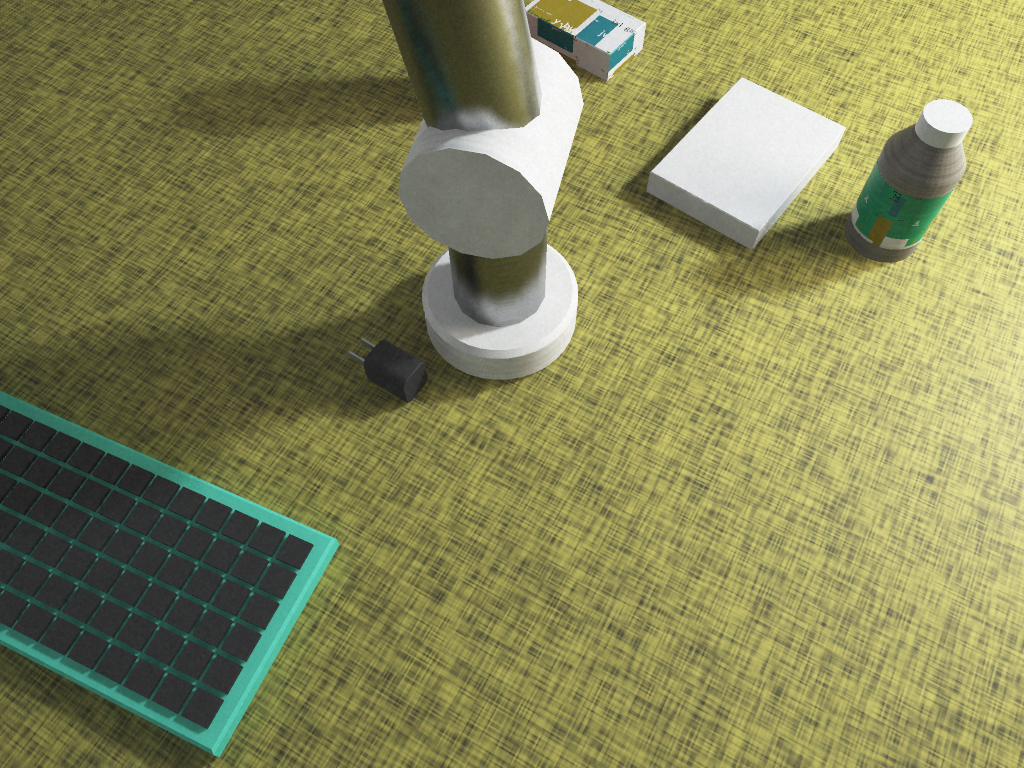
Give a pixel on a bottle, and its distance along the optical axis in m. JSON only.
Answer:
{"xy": [910, 183], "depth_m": 0.549}

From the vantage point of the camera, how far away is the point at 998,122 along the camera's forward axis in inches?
26.92

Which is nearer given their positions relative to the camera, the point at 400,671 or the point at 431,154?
the point at 431,154

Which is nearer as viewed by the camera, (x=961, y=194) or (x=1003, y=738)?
(x=1003, y=738)

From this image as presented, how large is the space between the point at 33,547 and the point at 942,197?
2.018ft

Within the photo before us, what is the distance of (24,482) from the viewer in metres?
0.520

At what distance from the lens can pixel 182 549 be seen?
0.494 meters

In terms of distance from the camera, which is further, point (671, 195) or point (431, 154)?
point (671, 195)

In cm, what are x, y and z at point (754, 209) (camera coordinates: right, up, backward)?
(17.7, 12.7, -61.2)

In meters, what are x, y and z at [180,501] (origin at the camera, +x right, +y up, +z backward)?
(-0.201, -0.071, -0.509)

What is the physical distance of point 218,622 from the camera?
1.550ft

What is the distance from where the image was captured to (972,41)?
28.87 inches

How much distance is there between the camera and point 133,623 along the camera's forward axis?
0.473 m

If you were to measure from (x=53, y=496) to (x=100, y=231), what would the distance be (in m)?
0.225

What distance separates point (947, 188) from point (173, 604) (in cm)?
54.8

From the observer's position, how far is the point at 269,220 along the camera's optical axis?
641 millimetres

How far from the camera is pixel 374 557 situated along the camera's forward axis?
1.666 ft

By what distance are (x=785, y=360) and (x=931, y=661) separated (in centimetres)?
20.6
